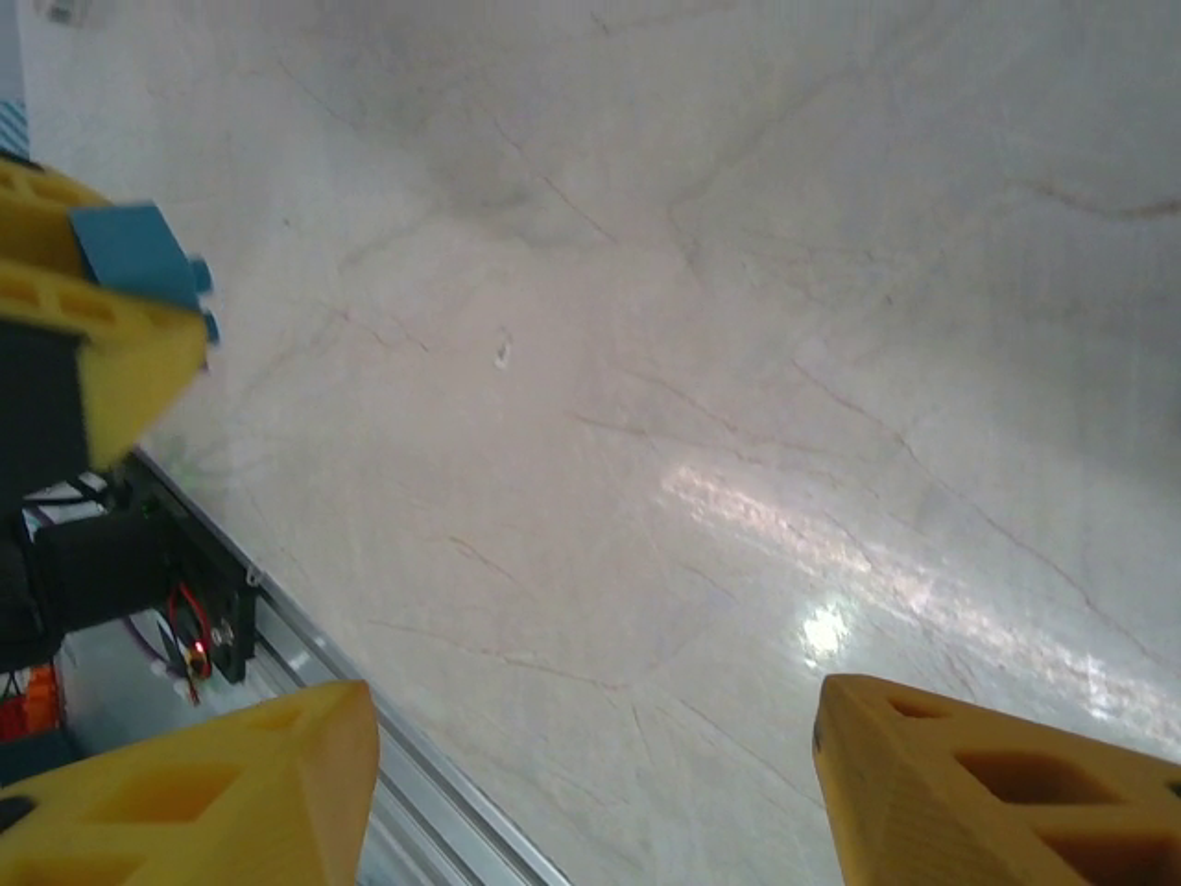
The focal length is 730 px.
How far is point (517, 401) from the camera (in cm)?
22.2
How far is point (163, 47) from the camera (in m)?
0.346
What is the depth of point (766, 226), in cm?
16.0
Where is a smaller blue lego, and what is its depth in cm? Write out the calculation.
Location: (133, 253)
Opposite edges: (70, 216), (211, 288)
Apparent size = √((211 − 70)² + (288 − 216)²) = 158 px
Physical size ≈ 3.5 cm
Depth = focal length × physical size ÷ apparent size = 730 × 3.5 ÷ 158 = 16.2 cm
